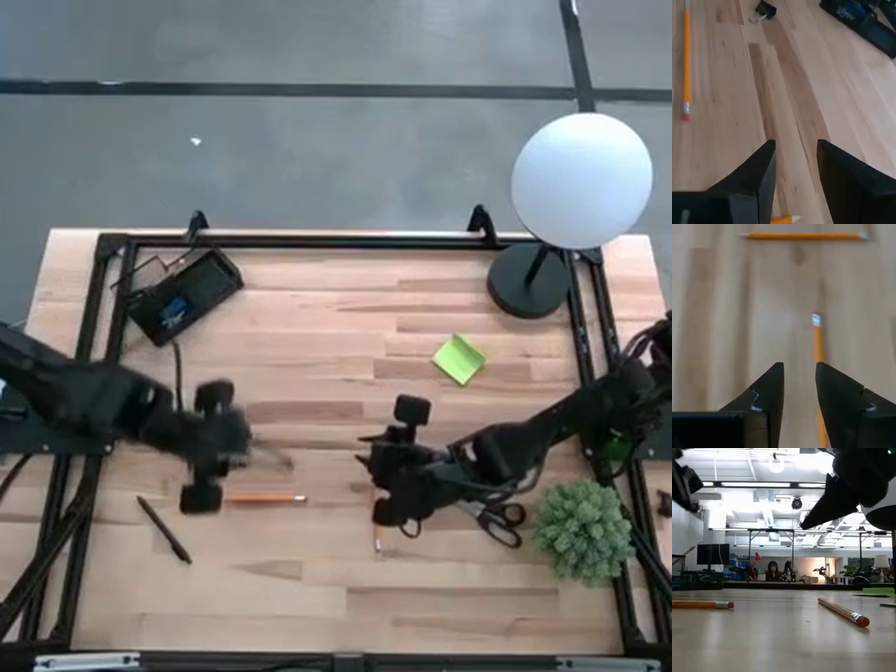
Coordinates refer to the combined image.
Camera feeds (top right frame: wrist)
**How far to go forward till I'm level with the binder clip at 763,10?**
Looks like 29.9 centimetres.

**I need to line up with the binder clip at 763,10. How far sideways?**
4.2 centimetres left to line up with the binder clip at 763,10.

